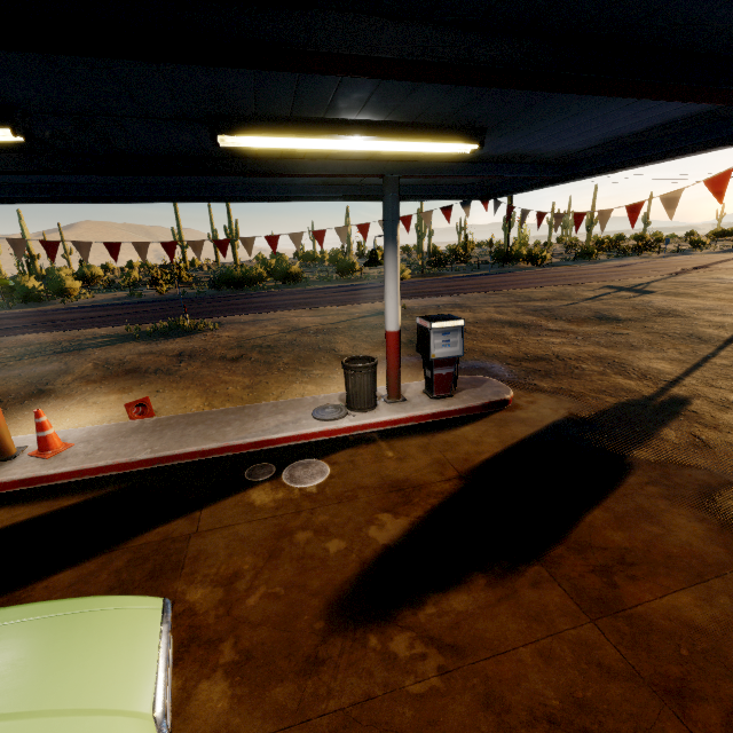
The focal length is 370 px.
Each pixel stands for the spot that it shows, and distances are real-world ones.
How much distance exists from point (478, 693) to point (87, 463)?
5.64m

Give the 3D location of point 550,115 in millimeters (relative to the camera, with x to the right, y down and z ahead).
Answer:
(1966, -2689, 3920)

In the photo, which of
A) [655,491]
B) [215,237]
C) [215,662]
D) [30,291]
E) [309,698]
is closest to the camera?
[309,698]

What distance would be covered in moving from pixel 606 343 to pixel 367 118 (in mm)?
9875

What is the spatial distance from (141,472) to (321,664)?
13.1 ft

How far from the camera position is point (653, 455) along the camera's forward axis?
543 cm

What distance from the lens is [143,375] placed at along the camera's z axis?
9336 mm

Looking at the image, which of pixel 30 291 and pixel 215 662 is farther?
pixel 30 291

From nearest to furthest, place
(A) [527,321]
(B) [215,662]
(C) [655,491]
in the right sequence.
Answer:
(B) [215,662] < (C) [655,491] < (A) [527,321]

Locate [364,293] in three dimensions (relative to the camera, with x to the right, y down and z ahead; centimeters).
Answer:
(-10, -404, 2036)

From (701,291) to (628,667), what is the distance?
64.5 ft

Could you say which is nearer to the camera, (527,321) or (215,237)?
(527,321)

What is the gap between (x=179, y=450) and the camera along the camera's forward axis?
5.58 m

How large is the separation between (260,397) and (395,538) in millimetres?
4814

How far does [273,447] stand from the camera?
595cm

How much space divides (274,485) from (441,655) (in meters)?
2.90

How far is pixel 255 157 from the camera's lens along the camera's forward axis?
522cm

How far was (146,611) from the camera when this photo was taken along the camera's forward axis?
2.38 meters

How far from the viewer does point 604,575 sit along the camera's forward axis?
11.6 feet

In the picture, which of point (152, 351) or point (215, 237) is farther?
point (215, 237)

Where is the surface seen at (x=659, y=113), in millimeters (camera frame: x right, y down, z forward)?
(3209, -2770, 4020)

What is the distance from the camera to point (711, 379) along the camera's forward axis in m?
7.80

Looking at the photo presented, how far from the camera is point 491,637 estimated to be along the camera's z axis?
9.74 feet
